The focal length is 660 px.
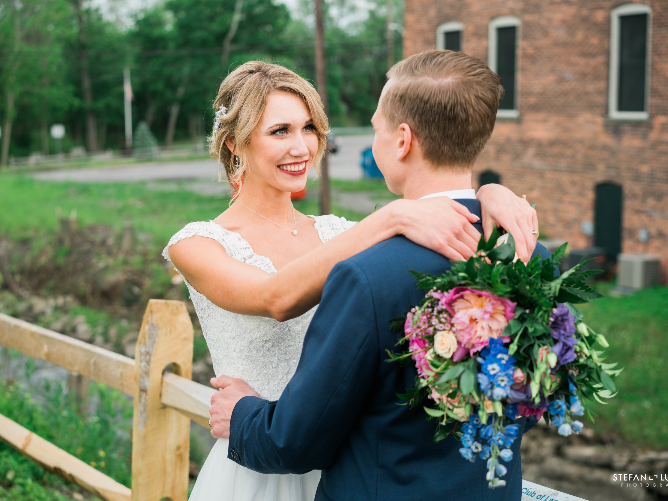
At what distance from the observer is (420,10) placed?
18889 mm

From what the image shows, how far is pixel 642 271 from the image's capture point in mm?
13949

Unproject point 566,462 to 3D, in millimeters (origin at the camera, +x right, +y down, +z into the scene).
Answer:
(3723, 3396, 10707)

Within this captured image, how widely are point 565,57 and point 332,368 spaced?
52.9ft

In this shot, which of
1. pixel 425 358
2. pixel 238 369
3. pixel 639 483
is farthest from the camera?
pixel 639 483

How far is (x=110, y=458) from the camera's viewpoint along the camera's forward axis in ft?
17.1

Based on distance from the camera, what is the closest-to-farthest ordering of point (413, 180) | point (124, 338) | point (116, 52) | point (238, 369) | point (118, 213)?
point (413, 180) → point (238, 369) → point (124, 338) → point (118, 213) → point (116, 52)

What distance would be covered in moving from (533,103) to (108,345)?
11.7m

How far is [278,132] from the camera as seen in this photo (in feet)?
8.50

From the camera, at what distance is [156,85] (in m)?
52.0

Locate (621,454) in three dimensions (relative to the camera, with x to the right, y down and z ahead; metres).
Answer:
(4.38, 3.11, 10.17)

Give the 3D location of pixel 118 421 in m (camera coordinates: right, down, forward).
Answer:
(-2.11, 1.68, 6.50)

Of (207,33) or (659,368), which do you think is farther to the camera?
(207,33)

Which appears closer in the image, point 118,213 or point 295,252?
point 295,252

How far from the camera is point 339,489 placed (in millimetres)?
1756

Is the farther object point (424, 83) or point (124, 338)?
point (124, 338)

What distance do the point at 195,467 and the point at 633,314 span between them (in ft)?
27.9

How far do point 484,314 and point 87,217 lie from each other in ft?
63.5

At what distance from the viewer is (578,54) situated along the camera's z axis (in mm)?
15613

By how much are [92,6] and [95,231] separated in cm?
4039

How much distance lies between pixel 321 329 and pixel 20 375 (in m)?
9.05

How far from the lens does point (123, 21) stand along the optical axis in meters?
55.9

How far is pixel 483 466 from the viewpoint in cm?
174
